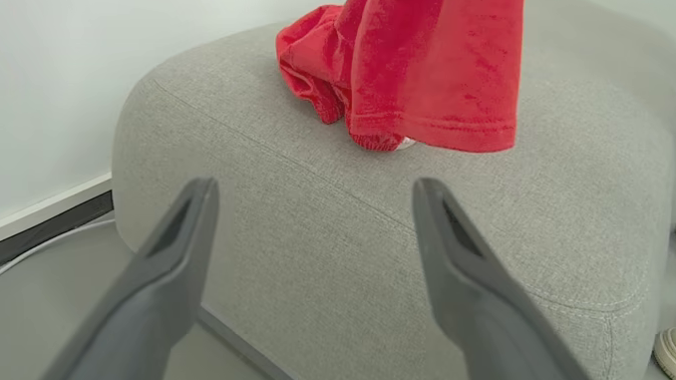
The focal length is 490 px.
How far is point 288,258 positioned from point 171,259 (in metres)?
0.31

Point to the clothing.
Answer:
(438, 24)

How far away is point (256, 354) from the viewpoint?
50.0cm

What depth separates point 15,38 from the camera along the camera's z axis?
0.48 metres

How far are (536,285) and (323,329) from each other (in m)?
0.17

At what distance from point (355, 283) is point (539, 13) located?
0.61 metres

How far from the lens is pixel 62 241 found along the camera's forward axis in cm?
62.7

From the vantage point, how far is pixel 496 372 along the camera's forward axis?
2.97 inches

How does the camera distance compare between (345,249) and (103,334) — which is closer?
(103,334)

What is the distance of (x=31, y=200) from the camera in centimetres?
58.7

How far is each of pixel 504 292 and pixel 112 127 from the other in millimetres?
662

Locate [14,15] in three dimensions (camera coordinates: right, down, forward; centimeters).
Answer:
(-33.2, -17.9, 46.3)

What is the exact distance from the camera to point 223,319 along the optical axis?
0.48 m

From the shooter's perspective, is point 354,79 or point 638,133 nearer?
point 354,79

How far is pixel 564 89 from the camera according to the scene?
0.54m

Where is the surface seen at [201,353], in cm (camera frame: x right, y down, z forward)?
(-15.6, 18.7, 55.4)

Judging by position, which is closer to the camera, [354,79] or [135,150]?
[354,79]

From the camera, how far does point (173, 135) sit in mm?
437

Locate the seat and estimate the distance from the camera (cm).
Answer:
[378, 242], 36.3 cm
